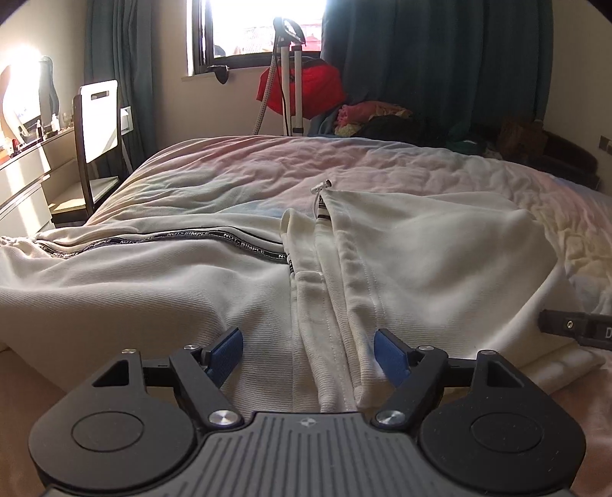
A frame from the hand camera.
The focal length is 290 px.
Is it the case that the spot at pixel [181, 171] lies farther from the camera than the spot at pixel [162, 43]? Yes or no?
no
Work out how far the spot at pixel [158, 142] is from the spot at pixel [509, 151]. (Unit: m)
2.2 meters
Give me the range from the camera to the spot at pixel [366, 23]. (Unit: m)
1.1 meters
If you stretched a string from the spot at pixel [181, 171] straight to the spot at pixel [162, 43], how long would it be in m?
1.7 meters
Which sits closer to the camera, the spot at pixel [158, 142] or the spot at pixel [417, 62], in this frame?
the spot at pixel [417, 62]
